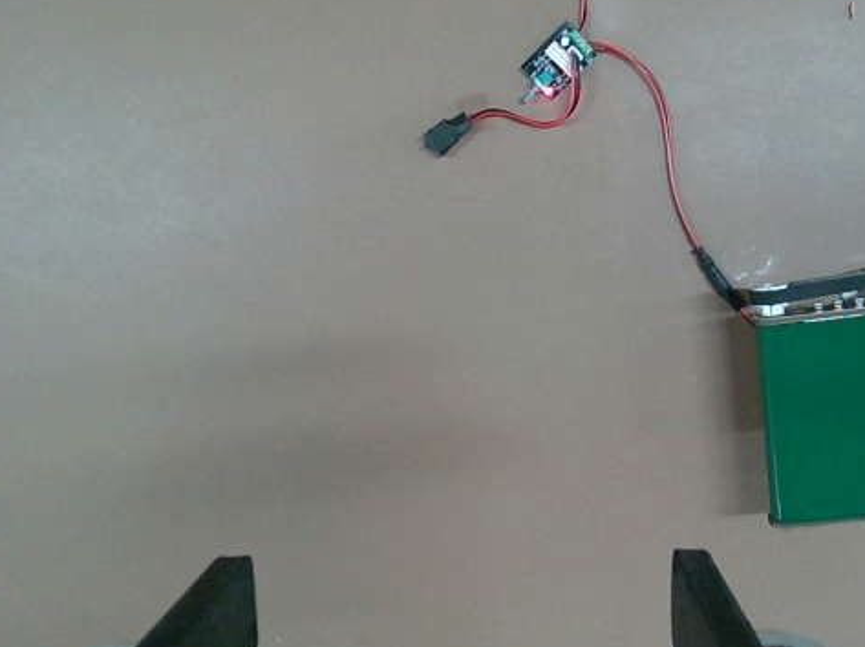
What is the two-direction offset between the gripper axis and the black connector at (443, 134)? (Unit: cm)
The gripper should go 4 cm left and 16 cm up.
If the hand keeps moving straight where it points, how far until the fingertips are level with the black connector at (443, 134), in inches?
It's 16 in.
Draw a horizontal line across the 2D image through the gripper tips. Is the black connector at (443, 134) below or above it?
In the 2D image, the black connector at (443, 134) is above the gripper tips.
